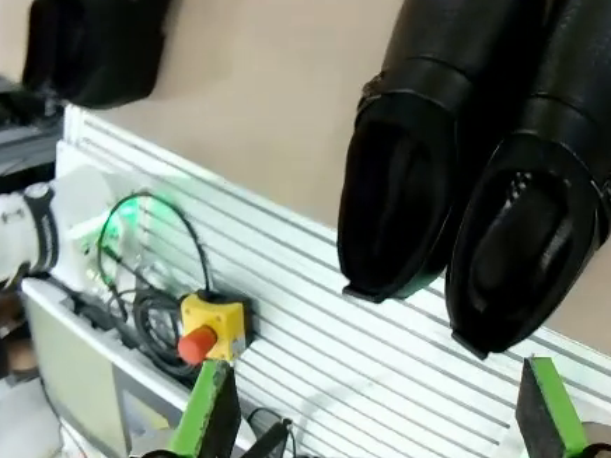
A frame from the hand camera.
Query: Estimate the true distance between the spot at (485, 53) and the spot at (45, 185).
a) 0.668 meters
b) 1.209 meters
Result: a) 0.668 meters
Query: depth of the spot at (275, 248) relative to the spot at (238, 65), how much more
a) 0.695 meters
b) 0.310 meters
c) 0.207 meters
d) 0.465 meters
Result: c) 0.207 meters
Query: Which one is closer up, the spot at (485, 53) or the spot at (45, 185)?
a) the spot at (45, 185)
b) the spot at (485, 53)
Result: b) the spot at (485, 53)
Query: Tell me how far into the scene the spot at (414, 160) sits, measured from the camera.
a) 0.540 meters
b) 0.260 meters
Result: b) 0.260 meters
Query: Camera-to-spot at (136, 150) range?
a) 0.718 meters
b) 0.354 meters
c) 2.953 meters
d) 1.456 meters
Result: a) 0.718 meters
